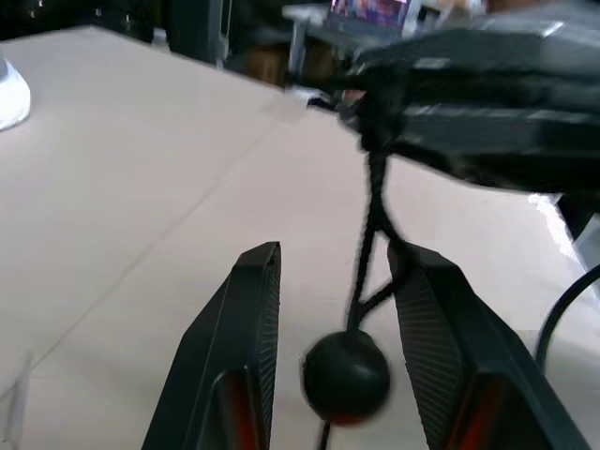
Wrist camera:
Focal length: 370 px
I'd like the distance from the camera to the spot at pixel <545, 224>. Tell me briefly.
About 17.5in from the camera.
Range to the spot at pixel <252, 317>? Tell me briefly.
About 2.7in from the camera.
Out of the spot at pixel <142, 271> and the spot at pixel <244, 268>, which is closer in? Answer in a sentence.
The spot at pixel <244, 268> is nearer the lens.
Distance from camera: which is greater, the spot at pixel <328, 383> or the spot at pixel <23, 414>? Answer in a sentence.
The spot at pixel <23, 414> is the more distant one.
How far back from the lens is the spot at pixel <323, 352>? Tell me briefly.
Somewhere near 3.4in.
